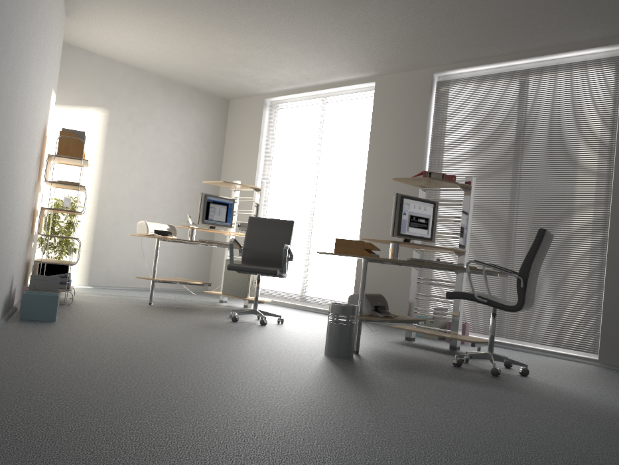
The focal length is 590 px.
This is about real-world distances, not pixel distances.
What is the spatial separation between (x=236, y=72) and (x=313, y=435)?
622 centimetres

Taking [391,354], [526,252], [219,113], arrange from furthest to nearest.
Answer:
[219,113] → [526,252] → [391,354]

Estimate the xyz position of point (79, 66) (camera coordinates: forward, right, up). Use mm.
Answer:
(7369, -2880, 2077)

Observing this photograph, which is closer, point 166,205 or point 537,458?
point 537,458

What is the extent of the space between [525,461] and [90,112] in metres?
6.83

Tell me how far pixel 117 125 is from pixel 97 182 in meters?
0.81

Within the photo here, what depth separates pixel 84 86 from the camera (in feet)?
24.4

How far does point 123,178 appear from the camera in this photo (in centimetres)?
788

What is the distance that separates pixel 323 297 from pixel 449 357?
308 centimetres

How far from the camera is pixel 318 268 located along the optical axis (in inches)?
301

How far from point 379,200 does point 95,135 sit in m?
3.74

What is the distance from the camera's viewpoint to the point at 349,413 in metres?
2.63

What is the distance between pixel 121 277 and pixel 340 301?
2995 millimetres

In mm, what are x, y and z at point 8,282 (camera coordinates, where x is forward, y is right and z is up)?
(4229, -2168, -360)

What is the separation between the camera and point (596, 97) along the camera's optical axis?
5557 mm

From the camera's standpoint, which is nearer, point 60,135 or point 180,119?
point 60,135

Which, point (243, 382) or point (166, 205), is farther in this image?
point (166, 205)

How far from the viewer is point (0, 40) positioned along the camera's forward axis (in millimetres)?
2765

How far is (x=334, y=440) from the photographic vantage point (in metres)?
2.20

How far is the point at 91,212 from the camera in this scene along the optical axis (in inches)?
298

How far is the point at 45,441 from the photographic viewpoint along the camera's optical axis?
1.87 metres

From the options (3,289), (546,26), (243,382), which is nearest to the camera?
(243,382)

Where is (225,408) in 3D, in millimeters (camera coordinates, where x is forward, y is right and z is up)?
(2492, -357, -743)
